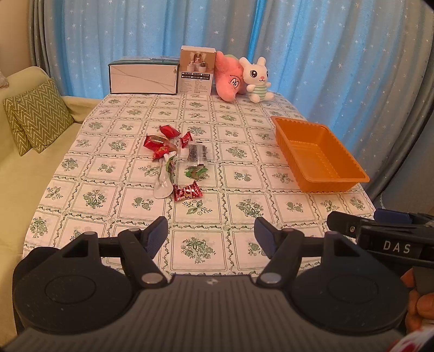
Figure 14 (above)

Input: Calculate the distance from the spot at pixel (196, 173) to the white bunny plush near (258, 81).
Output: roughly 517 millimeters
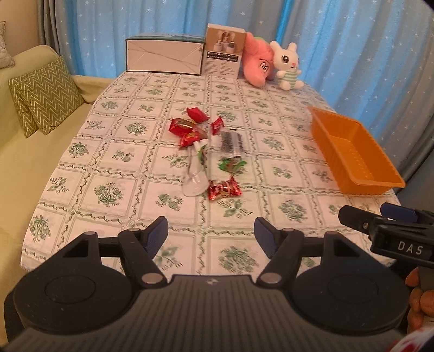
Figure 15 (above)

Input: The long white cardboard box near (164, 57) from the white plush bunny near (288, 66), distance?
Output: roughly 437 millimeters
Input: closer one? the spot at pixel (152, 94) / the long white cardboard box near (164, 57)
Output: the spot at pixel (152, 94)
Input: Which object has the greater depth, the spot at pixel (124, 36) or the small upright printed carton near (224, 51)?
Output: the spot at pixel (124, 36)
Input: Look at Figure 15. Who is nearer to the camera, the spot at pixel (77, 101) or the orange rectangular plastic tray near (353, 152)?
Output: the orange rectangular plastic tray near (353, 152)
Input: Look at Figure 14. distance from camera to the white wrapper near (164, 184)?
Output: roughly 390 millimeters
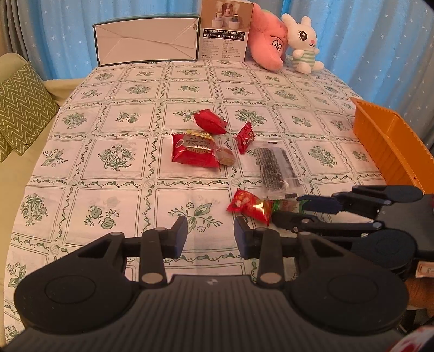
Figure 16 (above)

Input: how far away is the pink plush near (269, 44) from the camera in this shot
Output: roughly 465 millimeters
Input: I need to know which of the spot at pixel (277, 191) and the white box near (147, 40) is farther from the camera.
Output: the white box near (147, 40)
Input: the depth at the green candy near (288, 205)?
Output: roughly 210 millimeters
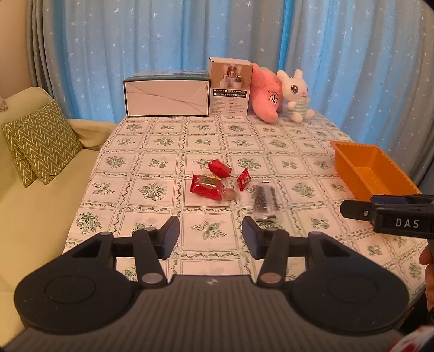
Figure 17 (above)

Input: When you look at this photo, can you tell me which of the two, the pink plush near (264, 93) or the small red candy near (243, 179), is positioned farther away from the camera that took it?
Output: the pink plush
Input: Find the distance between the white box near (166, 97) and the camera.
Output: roughly 600 millimeters
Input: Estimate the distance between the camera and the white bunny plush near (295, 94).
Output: roughly 618 millimeters
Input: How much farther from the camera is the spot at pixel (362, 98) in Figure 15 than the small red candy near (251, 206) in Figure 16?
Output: 600 millimeters
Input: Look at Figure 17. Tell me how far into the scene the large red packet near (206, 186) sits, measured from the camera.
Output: roughly 350 millimeters
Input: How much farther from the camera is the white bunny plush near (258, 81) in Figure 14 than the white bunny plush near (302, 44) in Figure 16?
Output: 275 millimeters
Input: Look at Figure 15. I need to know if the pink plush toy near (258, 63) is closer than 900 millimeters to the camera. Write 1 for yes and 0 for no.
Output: 1
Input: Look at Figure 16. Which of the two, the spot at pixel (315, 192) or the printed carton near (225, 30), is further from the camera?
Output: the printed carton near (225, 30)
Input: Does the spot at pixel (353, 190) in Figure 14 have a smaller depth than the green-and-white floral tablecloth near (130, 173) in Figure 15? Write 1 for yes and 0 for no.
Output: 0
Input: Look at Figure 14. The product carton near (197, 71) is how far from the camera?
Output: roughly 713 millimeters
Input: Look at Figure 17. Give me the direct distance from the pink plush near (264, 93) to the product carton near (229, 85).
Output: roughly 129 millimeters
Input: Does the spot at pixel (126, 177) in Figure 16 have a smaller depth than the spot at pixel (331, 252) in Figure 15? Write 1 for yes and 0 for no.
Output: 0
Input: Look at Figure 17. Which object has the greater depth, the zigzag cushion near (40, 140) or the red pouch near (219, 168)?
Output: the zigzag cushion
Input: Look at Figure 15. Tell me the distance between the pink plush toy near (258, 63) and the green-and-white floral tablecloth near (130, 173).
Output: roughly 589 millimeters
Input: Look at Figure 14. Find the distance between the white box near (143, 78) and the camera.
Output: roughly 687 millimeters
